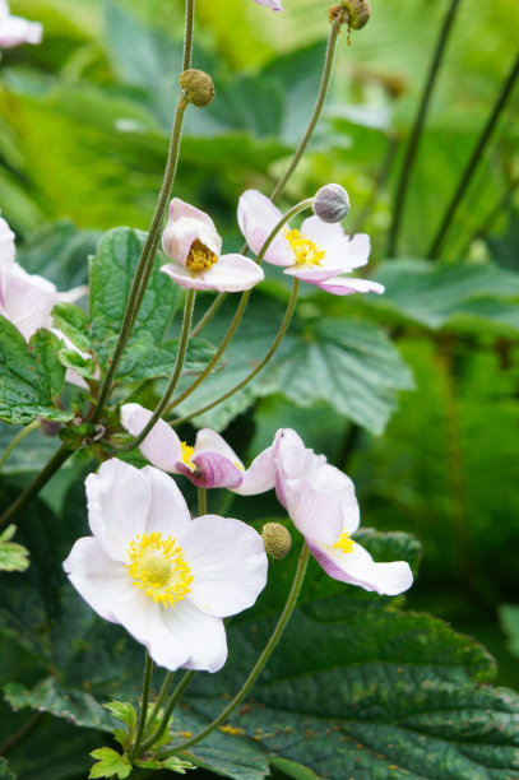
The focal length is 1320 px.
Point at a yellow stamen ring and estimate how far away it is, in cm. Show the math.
Location: (160, 569)
Endpoints: (138, 535), (180, 600)
Size in pixels = √((180 - 138)² + (600 - 535)²) = 77 px
Actual size ≈ 2.0 cm
Depth = focal length · actual size / size in pixels = 1320 · 2.0 / 77 = 34.3 cm
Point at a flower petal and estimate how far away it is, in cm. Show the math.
Location: (362, 569)
Endpoints: (310, 551), (411, 584)
Size in pixels = √((411 - 310)² + (584 - 551)²) = 106 px
Actual size ≈ 2.8 cm
Depth = focal length · actual size / size in pixels = 1320 · 2.8 / 106 = 34.9 cm
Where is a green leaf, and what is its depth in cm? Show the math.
Location: (117, 292)
Endpoints: (123, 228), (126, 372)
Size in pixels = √((126 - 123)² + (372 - 228)²) = 144 px
Actual size ≈ 4.4 cm
Depth = focal length · actual size / size in pixels = 1320 · 4.4 / 144 = 40.3 cm
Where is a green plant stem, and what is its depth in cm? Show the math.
Location: (144, 256)
Endpoints: (96, 419), (185, 101)
Size in pixels = √((185 - 96)² + (419 - 101)²) = 330 px
Actual size ≈ 8.8 cm
Depth = focal length · actual size / size in pixels = 1320 · 8.8 / 330 = 35.2 cm
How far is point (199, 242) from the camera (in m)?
0.34
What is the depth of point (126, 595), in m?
0.33
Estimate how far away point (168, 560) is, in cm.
34.3
